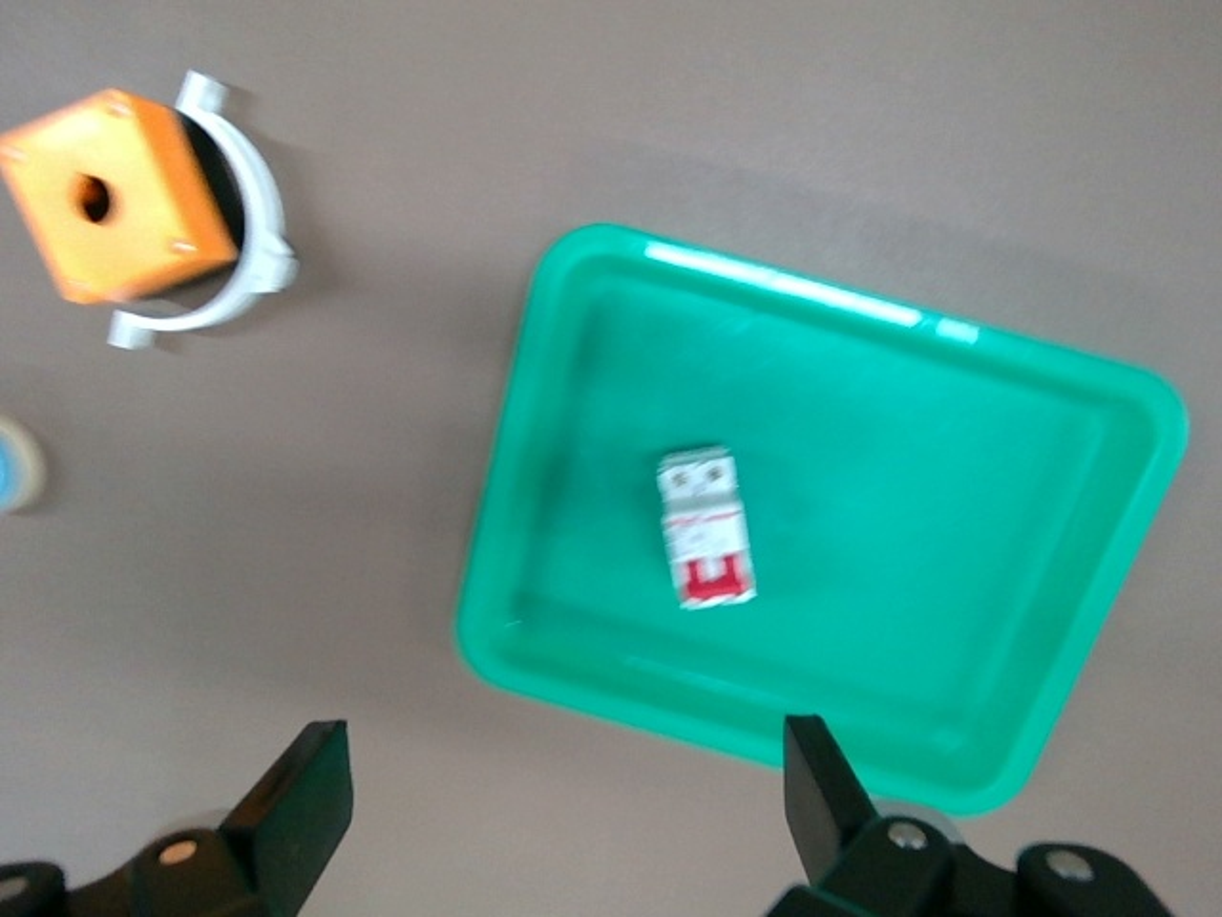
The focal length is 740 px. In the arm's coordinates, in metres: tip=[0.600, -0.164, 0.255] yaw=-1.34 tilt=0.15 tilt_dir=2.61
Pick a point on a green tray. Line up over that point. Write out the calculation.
Green tray: at (951, 482)
Where the gripper would land: (639, 467)
Offset right in the picture ≈ 0.169 m
Offset up in the picture ≈ -0.006 m
Picture right, in the arm's axes = (cos(yaw), sin(yaw)) = (cos(-1.34), sin(-1.34)) = (0.229, -0.973)
Picture up, in the arm's axes = (-sin(yaw), cos(yaw)) = (0.973, 0.229)
Move = offset right · picture right + offset up · picture up = 0.169 · (0.229, -0.973) + (-0.006) · (0.973, 0.229) = (0.033, -0.166) m
Goal = tip + move = (0.600, -0.164) + (0.033, -0.166) = (0.633, -0.330) m
Length of the move = √(0.033² + (-0.166)²) = 0.169 m
Already lined up (within 0.02 m)? 0.169 ≥ 0.02, so no
